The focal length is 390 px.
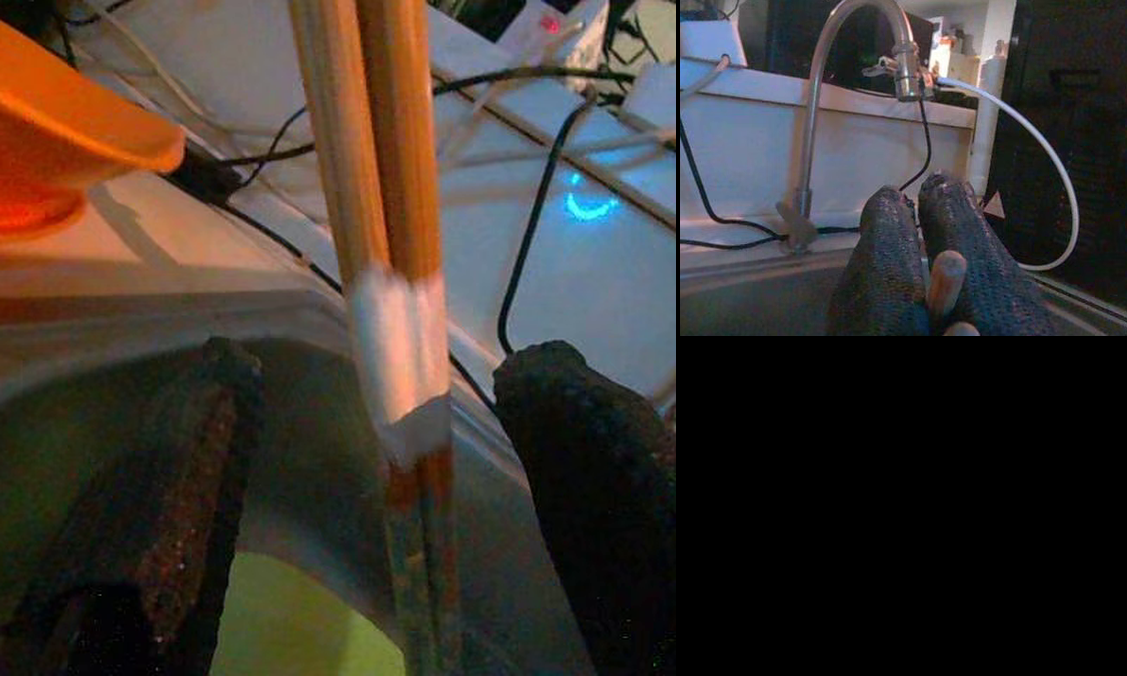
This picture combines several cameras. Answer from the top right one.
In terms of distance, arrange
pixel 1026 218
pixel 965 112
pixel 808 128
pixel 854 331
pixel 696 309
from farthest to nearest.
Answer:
pixel 965 112 → pixel 1026 218 → pixel 808 128 → pixel 696 309 → pixel 854 331

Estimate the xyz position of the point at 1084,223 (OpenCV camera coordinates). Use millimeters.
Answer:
(245, 75, 529)

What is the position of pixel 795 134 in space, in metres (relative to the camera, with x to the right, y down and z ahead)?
(-0.153, -0.047, 0.540)

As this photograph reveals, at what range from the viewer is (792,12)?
1.846 feet

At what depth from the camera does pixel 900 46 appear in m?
0.386

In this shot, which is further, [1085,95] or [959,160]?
[959,160]

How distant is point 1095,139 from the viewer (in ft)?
1.694

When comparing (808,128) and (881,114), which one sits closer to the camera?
(808,128)

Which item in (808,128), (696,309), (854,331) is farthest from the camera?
(808,128)

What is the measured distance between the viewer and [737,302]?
42.9 centimetres

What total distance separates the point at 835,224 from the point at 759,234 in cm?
12.6

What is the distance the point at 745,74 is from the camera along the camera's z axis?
0.457 meters

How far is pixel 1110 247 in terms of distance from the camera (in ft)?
1.662

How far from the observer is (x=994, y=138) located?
64.3 centimetres

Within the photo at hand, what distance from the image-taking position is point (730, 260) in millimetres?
461

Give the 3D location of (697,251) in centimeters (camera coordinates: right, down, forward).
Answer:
(-25.6, 10.4, 46.3)

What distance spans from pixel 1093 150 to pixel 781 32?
1.533 feet

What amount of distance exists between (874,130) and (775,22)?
0.712ft

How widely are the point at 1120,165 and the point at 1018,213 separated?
164mm

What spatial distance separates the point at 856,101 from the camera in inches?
22.19

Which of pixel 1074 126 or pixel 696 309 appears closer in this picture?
pixel 696 309

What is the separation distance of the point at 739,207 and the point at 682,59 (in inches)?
7.80

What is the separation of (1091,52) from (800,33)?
41.0 centimetres
